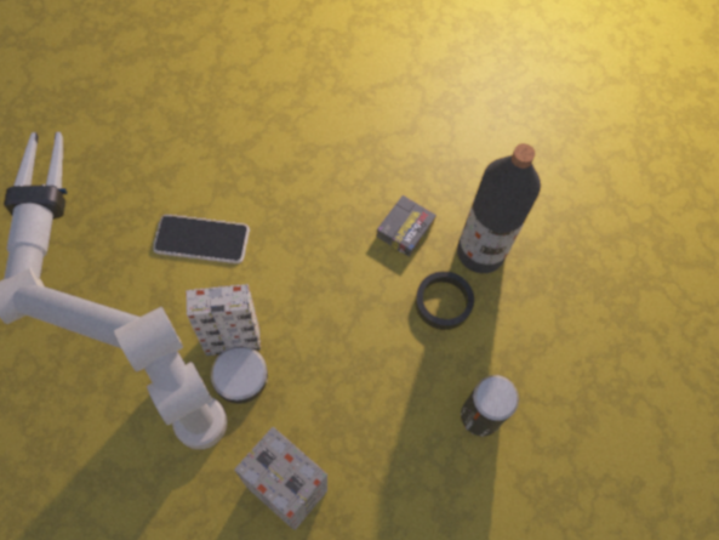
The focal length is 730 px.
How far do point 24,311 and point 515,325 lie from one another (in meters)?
0.751

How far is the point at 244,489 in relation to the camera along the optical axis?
1.102m

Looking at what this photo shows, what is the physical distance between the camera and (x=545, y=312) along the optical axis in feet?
4.062

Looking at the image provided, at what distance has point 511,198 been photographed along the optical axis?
41.01 inches

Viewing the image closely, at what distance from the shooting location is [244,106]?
138.6cm

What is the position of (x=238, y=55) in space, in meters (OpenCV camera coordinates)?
(-0.235, -0.418, 1.435)

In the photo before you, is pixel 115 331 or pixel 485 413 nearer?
pixel 115 331

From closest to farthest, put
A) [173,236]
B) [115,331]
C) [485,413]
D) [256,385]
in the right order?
[115,331]
[485,413]
[256,385]
[173,236]

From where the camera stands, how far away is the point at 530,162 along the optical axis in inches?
39.21

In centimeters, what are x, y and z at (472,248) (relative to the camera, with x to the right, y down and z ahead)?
(18.6, -3.6, 120.1)

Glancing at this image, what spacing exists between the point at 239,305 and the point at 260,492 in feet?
0.827

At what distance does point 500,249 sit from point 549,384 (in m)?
0.235

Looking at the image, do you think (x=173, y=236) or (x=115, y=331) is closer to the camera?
(x=115, y=331)

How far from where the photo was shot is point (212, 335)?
1102 millimetres

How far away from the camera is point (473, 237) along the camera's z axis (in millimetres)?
1174

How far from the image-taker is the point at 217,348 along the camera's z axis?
116.0 cm

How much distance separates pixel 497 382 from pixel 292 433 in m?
0.326
